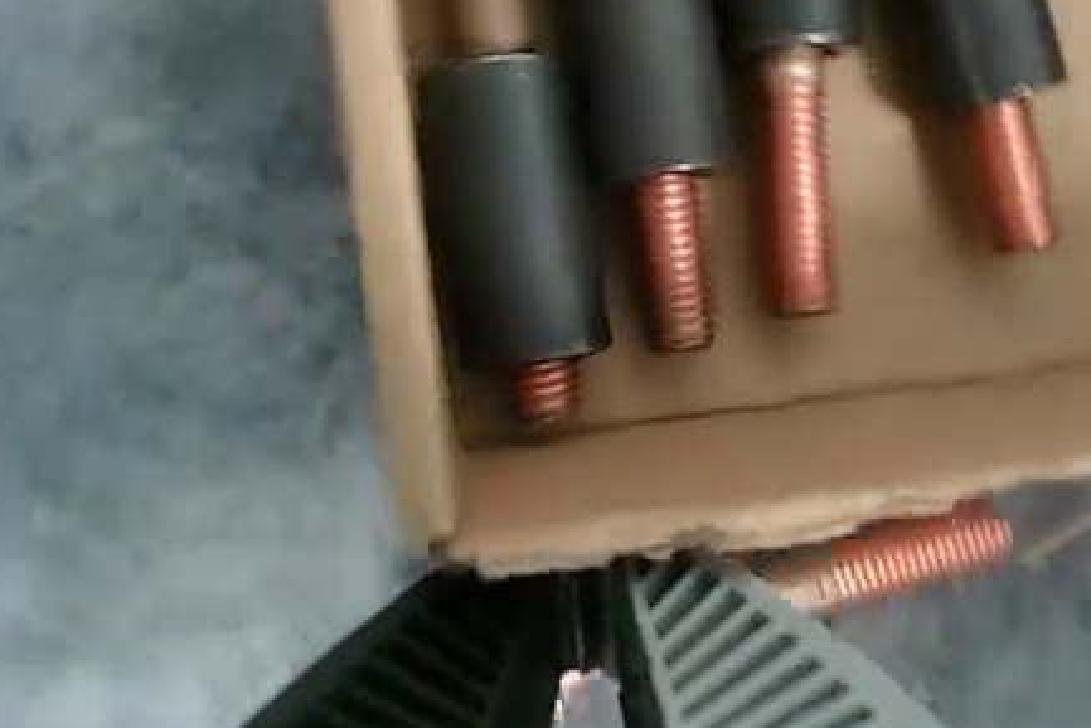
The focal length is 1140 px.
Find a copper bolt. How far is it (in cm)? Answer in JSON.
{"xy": [799, 268], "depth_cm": 15.1}
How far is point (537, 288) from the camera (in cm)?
13.8
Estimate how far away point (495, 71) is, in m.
0.136
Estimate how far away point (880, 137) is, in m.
0.163
